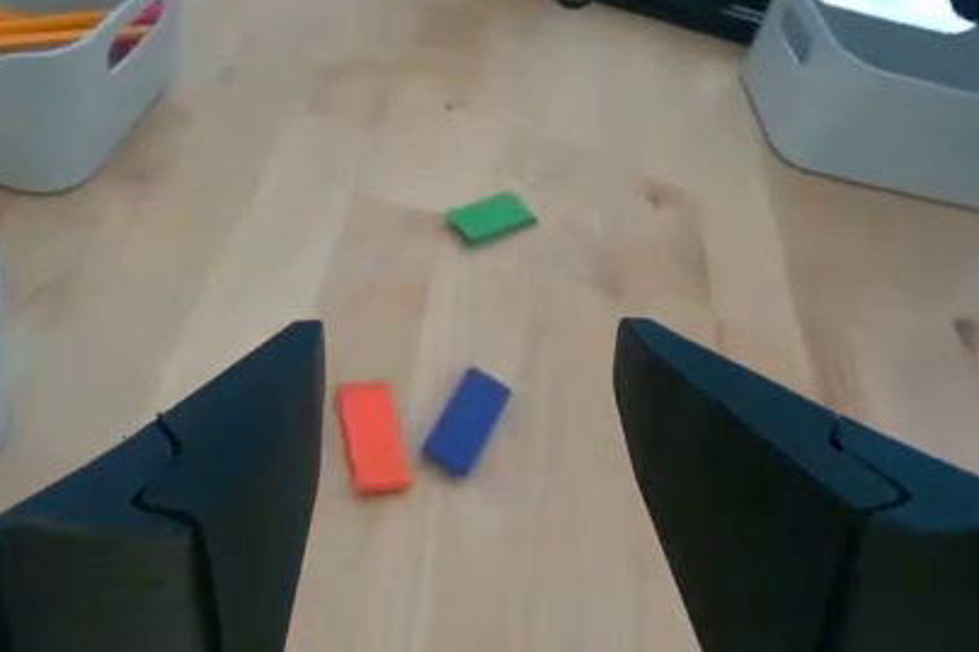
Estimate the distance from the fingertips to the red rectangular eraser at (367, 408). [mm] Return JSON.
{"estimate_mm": 205}
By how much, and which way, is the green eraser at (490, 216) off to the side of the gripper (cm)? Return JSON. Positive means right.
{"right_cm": 3.3}
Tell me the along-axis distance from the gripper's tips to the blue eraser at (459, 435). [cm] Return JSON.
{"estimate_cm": 16.2}
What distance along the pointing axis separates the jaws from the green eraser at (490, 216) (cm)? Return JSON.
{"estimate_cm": 28.0}
